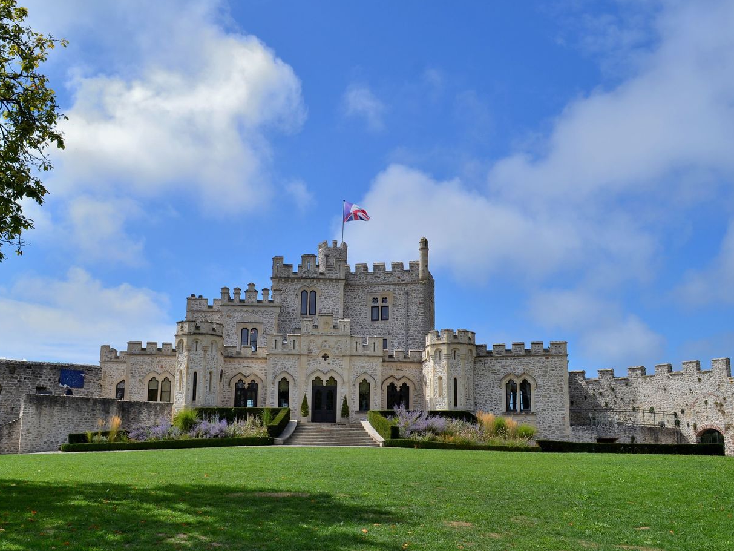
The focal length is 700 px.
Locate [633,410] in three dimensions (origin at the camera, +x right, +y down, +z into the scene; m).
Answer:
(15.61, 7.94, 41.63)

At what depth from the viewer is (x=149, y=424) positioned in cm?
3683

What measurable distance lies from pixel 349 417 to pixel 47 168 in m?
28.8

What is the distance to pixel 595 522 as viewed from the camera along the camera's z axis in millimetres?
11647

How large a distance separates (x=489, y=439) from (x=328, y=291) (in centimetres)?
2284

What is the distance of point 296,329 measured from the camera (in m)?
51.0

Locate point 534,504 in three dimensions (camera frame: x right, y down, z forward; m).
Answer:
(3.08, 4.22, 12.96)

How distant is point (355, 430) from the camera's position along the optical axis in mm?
36413

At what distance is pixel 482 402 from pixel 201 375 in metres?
16.9

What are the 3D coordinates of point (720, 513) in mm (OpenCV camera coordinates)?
(6170, 4162, 12472)

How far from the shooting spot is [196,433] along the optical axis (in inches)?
1295

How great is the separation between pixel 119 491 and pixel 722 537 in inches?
415

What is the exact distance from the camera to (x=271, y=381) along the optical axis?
139 feet

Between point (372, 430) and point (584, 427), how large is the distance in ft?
41.8

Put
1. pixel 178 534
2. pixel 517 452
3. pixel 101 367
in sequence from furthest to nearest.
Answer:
pixel 101 367 > pixel 517 452 > pixel 178 534

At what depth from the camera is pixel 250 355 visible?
43.3 metres

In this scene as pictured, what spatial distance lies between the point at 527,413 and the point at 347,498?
101ft

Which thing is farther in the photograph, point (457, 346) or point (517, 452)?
point (457, 346)

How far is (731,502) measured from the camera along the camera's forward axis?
528 inches

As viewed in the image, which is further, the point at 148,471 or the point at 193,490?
the point at 148,471

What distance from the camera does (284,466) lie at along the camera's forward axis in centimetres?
1802

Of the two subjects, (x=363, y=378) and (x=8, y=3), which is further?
(x=363, y=378)

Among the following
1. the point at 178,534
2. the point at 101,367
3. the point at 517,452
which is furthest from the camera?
the point at 101,367
